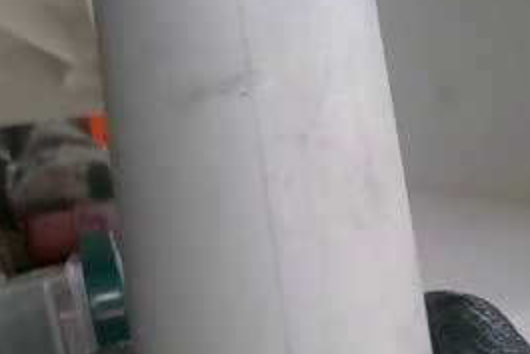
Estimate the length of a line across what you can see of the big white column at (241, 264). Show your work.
Physical span: about 2.6 cm
Edge pixels: (128, 278), (412, 245)
Span in the image = sqrt((412 - 128)^2 + (278 - 245)^2) = 286 px
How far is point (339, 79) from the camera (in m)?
0.072
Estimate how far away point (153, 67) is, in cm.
7.2
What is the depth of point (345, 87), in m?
0.072
